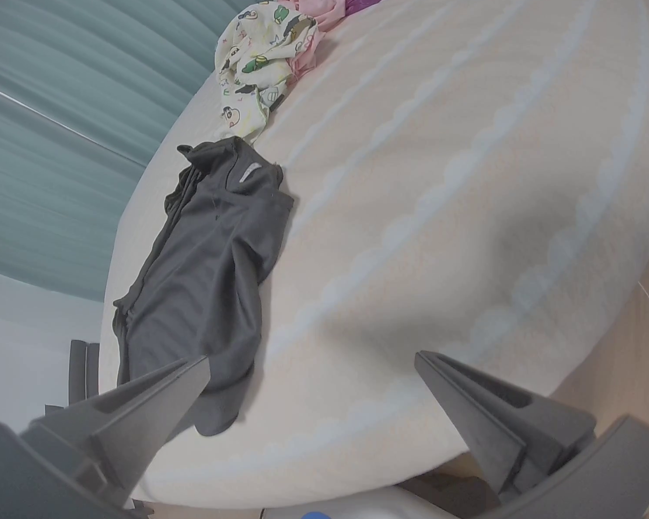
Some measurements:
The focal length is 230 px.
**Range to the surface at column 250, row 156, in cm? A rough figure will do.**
The surface at column 250, row 156 sits about 27 cm away.

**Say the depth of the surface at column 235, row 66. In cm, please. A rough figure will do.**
It's roughly 30 cm from the lens.

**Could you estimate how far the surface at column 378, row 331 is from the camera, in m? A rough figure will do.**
Somewhere near 0.13 m.

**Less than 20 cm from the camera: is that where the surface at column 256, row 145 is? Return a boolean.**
false

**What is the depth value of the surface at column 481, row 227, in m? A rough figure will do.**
Maybe 0.12 m.

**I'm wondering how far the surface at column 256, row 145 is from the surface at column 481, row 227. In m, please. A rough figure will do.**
It comes to 0.28 m.

